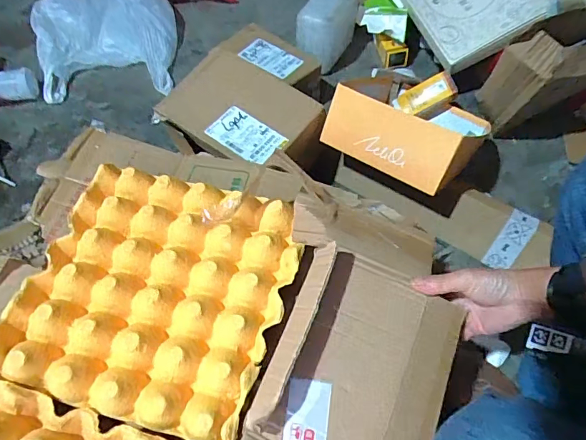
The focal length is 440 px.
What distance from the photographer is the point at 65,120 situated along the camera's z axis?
1037 millimetres

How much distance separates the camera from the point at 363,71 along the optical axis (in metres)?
1.224

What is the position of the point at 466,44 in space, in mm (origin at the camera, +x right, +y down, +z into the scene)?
(397, -401, 981)

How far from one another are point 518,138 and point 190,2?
39.23 inches

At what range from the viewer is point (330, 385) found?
0.451 m

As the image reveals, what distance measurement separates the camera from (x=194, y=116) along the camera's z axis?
2.625 ft

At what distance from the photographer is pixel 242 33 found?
40.96 inches

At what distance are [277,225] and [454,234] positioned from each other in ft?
1.419

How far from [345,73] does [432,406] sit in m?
0.943

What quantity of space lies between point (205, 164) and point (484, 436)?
0.514m

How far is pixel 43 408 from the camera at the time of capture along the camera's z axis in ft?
1.505

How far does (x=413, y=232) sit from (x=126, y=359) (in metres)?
0.370

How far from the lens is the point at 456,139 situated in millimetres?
670

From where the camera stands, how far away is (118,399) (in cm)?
45.8

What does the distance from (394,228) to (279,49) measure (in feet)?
2.017

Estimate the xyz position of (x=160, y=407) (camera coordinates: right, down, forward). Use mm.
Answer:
(-136, 192, 454)

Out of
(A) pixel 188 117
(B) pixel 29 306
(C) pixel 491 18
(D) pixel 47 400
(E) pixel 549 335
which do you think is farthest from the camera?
(C) pixel 491 18

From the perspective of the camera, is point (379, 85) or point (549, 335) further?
point (379, 85)

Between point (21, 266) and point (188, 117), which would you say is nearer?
point (21, 266)

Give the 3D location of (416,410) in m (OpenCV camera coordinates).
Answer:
(0.129, 0.199, 0.456)

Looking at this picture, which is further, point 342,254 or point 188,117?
point 188,117

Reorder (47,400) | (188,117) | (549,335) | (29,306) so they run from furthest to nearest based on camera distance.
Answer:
(188,117)
(29,306)
(47,400)
(549,335)

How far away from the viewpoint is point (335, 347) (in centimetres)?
46.4
